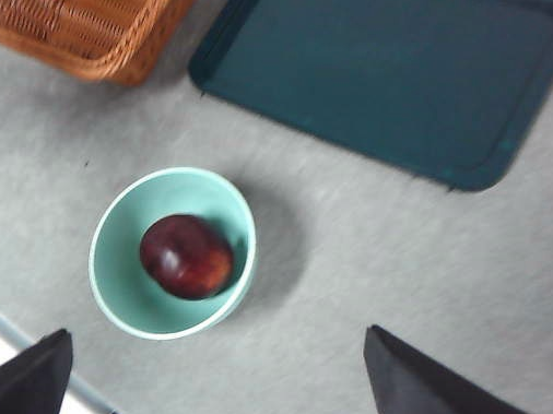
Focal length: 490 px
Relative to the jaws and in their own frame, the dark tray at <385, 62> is 5.0 in right, 2.0 in up and 11.5 in forward.
